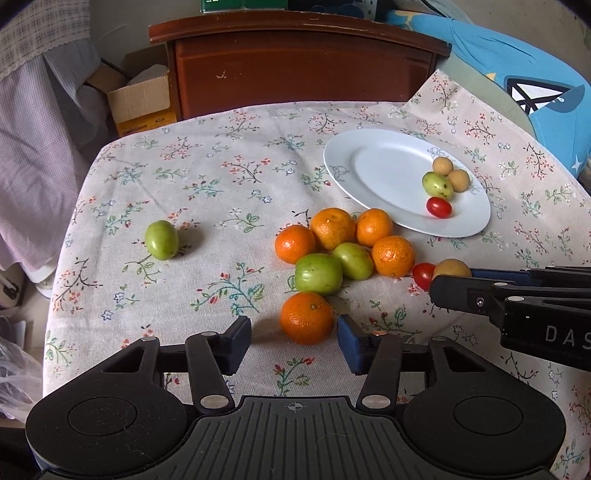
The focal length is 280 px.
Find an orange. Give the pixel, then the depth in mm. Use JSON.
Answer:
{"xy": [307, 318], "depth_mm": 154}

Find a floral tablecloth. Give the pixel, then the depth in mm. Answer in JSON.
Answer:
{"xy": [229, 174], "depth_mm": 281}

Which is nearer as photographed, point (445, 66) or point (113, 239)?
point (113, 239)

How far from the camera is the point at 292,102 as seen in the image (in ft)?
1.279

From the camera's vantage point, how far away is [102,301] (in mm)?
172

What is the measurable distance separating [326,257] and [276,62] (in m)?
0.323

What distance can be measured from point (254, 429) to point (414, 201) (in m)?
0.264

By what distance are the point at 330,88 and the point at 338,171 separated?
0.223 m

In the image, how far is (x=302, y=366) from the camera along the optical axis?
0.516ft

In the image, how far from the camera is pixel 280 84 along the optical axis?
363 mm

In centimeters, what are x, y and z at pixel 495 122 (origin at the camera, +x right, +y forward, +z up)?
(30.8, 30.7, 20.5)

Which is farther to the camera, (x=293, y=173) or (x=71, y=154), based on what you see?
(x=71, y=154)

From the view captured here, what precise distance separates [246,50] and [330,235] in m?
0.305

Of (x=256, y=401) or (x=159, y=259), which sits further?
(x=159, y=259)

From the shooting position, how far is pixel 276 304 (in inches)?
7.33

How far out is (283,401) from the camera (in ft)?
0.200

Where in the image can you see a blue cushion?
(547, 100)

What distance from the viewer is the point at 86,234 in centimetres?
21.0

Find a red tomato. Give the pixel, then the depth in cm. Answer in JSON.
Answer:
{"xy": [424, 275], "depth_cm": 19.0}

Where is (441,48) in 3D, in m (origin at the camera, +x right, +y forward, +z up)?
(0.260, 0.339, 0.372)

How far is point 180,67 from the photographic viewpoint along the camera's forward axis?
295 mm

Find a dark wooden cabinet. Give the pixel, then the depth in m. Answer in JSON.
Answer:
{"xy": [296, 70], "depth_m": 0.349}

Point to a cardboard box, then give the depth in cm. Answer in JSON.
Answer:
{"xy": [142, 103], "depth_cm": 40.3}
